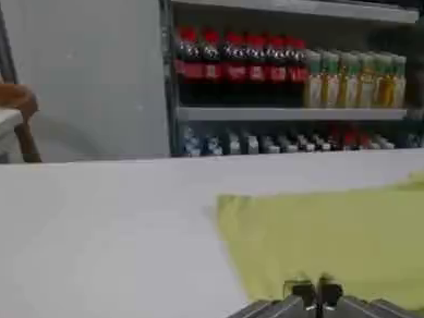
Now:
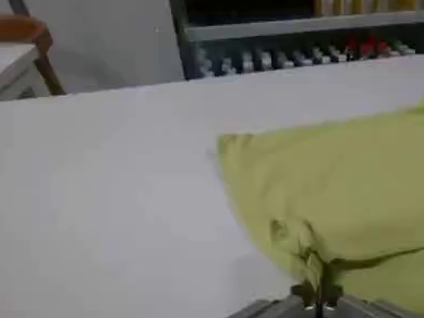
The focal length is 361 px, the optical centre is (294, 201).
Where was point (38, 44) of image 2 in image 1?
[22, 110]
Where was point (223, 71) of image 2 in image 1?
[210, 149]
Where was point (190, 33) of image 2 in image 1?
[181, 112]
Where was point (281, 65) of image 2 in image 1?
[268, 149]
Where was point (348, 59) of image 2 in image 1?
[331, 148]
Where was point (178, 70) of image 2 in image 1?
[164, 145]
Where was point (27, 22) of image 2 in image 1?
[14, 89]
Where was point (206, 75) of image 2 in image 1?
[193, 152]
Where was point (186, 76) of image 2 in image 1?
[173, 152]
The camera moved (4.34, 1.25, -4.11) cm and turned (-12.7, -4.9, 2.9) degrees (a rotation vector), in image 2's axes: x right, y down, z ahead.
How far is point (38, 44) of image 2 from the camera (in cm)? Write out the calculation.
In image 1: (22, 110)
Lens distortion: small
Without the rotation = (22, 110) rotated by (12.7, 4.9, -2.9) degrees = (43, 41)
Disparity in x = 43 - 38 = 5 px, too small to triangulate
Depth ≈ 113.7 cm
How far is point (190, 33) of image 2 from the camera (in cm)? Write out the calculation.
In image 1: (181, 112)
Lens distortion: small
Without the rotation = (181, 112) rotated by (12.7, 4.9, -2.9) degrees = (200, 30)
Disparity in x = 200 - 190 = 10 px
Pixels from centre = 200 - 294 = -94 px
Depth = (focal length * move right - pixels from centre * move ahead) / disparity = (361 * 4.34 - (-94) * (-4.11)) / 10 = (1566.74 - 386.34) / 10 = 1180.4 / 10 = 118.0 cm
